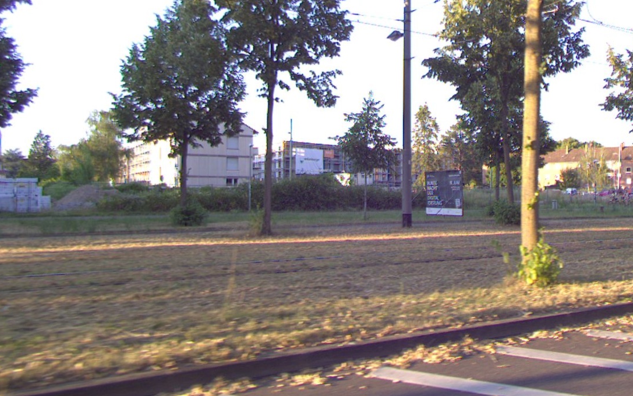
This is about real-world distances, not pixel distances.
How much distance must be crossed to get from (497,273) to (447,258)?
74.1 inches

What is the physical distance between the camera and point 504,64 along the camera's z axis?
846 inches

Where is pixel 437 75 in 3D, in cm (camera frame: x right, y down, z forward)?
(463, -450, 2146)

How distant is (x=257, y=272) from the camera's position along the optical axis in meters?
8.81

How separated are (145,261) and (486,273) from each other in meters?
5.73

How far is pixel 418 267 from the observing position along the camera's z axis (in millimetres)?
9120

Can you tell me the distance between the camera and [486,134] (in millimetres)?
36727

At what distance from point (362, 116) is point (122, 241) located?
1960cm

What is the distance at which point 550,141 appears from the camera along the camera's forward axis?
36.2 meters

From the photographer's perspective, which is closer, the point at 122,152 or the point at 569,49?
the point at 569,49

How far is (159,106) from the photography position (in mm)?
26393

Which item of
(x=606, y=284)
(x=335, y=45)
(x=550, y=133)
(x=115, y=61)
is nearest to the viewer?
(x=606, y=284)

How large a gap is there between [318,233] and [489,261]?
7.49m

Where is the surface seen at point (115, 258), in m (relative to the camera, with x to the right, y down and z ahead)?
(-3.43, 1.00, 10.50)

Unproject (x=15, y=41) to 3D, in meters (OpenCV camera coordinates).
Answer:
(-12.51, -6.37, 25.69)

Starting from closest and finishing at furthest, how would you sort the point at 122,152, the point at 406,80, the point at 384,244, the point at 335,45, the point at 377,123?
the point at 384,244 < the point at 335,45 < the point at 406,80 < the point at 377,123 < the point at 122,152

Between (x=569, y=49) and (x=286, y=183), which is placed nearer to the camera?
(x=569, y=49)

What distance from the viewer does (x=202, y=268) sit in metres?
9.18

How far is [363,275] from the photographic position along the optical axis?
335 inches

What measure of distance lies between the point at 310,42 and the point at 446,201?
61.6ft

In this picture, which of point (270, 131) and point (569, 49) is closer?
point (270, 131)

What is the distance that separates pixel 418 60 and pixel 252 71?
7.51 m

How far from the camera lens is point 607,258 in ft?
31.2
